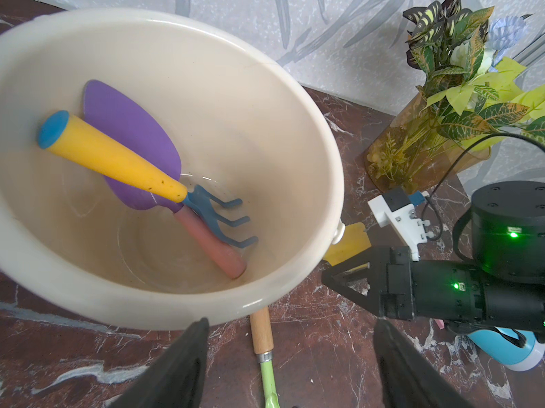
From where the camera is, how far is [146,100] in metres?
0.22

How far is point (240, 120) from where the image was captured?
257mm

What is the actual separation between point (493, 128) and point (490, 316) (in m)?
0.26

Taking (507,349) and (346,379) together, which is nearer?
(346,379)

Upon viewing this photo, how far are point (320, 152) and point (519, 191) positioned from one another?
16.6 centimetres

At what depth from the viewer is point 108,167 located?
16.4 cm

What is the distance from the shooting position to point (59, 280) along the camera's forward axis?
0.10 metres

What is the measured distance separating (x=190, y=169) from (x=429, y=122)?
388mm

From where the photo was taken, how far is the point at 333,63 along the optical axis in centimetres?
53.9

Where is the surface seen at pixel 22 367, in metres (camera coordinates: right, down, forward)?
(-0.208, 0.128, 0.209)

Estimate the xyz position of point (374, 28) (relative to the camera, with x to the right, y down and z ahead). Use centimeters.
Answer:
(22.4, -36.1, 48.1)

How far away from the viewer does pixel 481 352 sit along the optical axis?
15.48 inches

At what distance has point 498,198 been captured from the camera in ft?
0.57

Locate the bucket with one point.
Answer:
[276,116]

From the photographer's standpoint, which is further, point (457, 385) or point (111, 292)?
point (457, 385)

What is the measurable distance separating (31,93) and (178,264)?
18.6 centimetres

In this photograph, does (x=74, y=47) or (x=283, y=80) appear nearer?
(x=74, y=47)

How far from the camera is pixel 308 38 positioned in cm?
48.7
